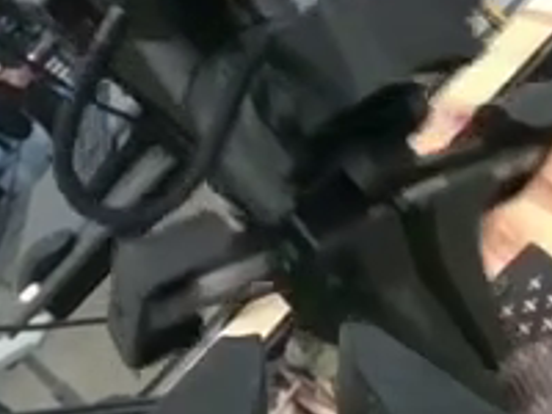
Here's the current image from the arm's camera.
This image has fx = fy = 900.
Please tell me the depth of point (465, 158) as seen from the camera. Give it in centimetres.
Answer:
31.7 centimetres.
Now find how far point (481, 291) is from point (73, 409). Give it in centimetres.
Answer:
46.9 centimetres.
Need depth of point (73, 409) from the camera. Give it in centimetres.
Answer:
68.4 centimetres.
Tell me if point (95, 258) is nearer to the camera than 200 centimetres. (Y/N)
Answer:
Y.
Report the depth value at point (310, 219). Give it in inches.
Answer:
11.2 inches.
